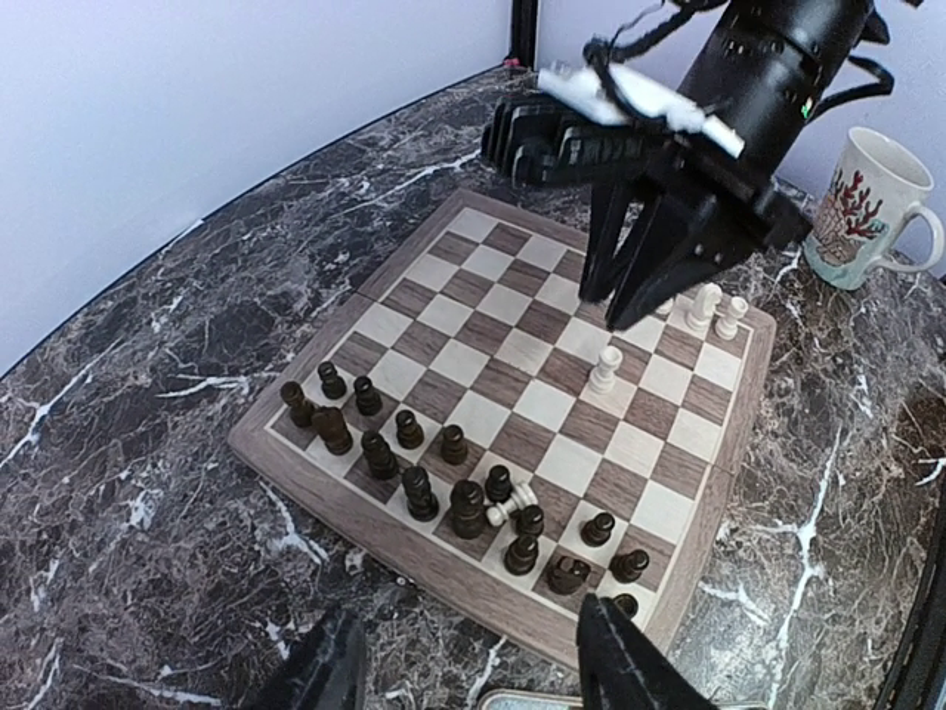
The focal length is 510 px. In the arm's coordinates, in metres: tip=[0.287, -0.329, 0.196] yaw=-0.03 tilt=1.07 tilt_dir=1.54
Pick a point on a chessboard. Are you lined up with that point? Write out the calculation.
Chessboard: at (470, 333)
Where the gripper would land if it went straight down: (470, 666)
Error right in the picture ≈ 0.003 m
Error up in the picture ≈ 0.206 m
Picture right, in the arm's axes = (cos(yaw), sin(yaw)) = (cos(-0.03), sin(-0.03)) = (1.000, -0.030)
Picture up, in the arm's axes = (-sin(yaw), cos(yaw)) = (0.030, 1.000)
Move = error right × picture right + error up × picture up = 0.003 × (1.000, -0.030) + 0.206 × (0.030, 1.000) = (0.009, 0.206) m
New position = tip + move = (0.287, -0.329) + (0.009, 0.206) = (0.296, -0.123) m
Length of the move = √(0.009² + 0.206²) = 0.206 m
Lined up (within 0.02 m)? 0.206 ≥ 0.02, so no
